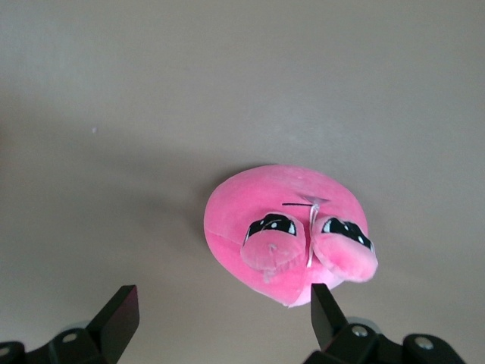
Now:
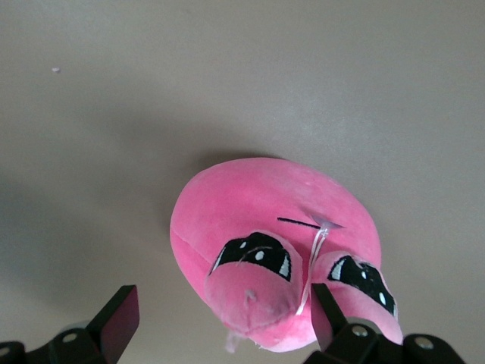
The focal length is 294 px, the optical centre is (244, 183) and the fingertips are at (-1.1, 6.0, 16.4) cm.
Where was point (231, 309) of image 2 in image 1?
[262, 258]
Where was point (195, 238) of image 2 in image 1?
[227, 230]
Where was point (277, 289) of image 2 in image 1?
[289, 241]
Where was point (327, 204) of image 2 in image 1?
[316, 189]
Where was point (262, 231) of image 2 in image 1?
[273, 212]
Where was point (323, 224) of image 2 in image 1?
[314, 201]
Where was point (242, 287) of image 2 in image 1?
[266, 244]
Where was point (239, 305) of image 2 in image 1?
[266, 254]
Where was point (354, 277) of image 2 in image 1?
[339, 229]
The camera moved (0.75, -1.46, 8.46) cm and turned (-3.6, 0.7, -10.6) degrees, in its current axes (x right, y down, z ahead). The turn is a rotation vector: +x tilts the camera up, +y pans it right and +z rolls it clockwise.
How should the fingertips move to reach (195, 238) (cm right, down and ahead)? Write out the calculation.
Same point in image 1: (227, 230)
Lens distortion: small
Without the rotation = (227, 230) rotated by (3.6, -0.7, 10.6) degrees = (217, 207)
Disparity in y = 207 - 238 = -31 px
Pixels from centre = 207 - 183 = 24 px
Depth = (focal length × move down - pixels from centre × move ahead) / disparity = (294 × (-1.46) - 24 × 8.46) / (-31) = (-429.24 - 203.04) / (-31) = -632.28 / (-31) = 20.4 cm
Right of the camera = (x - centre x) × depth / focal length = (195 - 244) × 20.4 / 294 = -3.4 cm
Down from the camera = (y - centre y) × depth / focal length = (238 - 183) × 20.4 / 294 = 3.8 cm
Offset = (right, down, depth) - fingertips = (-3.4, 3.8, 20.4) - (-1.1, 6.0, 16.4) = (-2.3, -2.2, 4.0) cm
Between the fingers? no
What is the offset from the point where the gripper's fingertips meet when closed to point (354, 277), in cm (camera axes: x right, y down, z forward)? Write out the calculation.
Same point in image 1: (339, 229)
Lens distortion: small
Without the rotation = (339, 229) rotated by (3.6, -0.7, 10.6) degrees = (326, 226)
Disparity in y = 226 - 277 = -51 px
Pixels from centre = 226 - 183 = 43 px
Depth = (focal length × move down - pixels from centre × move ahead) / disparity = (294 × (-1.46) - 43 × 8.46) / (-51) = (-429.24 - 363.78) / (-51) = -793.02 / (-51) = 15.5 cm
Right of the camera = (x - centre x) × depth / focal length = (354 - 244) × 15.5 / 294 = 5.8 cm
Down from the camera = (y - centre y) × depth / focal length = (277 - 183) × 15.5 / 294 = 5.0 cm
Offset = (right, down, depth) - fingertips = (5.8, 5.0, 15.5) - (-1.1, 6.0, 16.4) = (6.9, -1.0, -0.9) cm
Between the fingers? no
